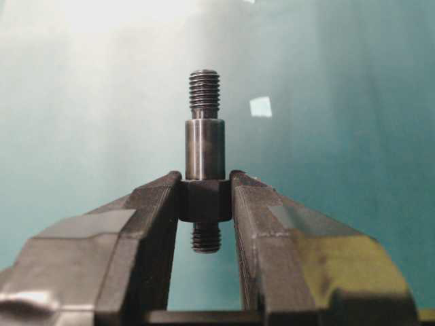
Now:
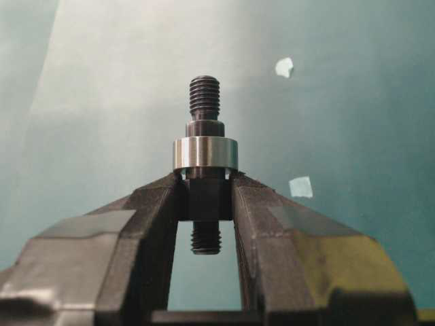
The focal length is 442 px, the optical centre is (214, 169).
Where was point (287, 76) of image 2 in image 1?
[252, 2]
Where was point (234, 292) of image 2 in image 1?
hidden
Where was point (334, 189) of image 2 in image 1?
[292, 109]
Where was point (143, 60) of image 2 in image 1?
out of view
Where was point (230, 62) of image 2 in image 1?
out of view
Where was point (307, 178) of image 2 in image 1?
[267, 99]
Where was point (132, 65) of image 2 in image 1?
out of view
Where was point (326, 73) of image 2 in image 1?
[290, 0]
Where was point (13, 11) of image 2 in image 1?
out of view
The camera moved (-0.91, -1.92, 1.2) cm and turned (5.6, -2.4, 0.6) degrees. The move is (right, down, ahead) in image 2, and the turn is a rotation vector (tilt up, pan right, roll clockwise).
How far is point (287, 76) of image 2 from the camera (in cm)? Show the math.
Same point in image 1: (252, 2)
Lens distortion: small
Without the rotation = (252, 2) rotated by (-5.6, 2.4, -0.6) degrees = (268, 49)
Disparity in y = 49 − 76 = -27 px
Pixels from centre = 49 − 169 = -120 px
Depth = (focal length × move down − pixels from centre × move ahead) ÷ disparity = (442 × (-1.92) − (-120) × 1.2) ÷ (-27) = (-848.64 − (-144)) ÷ (-27) = -704.64 ÷ (-27) = 26.1 cm
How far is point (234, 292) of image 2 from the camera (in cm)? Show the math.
Same point in image 1: hidden, so can't triangulate
Depth by eye ≈ 21.9 cm
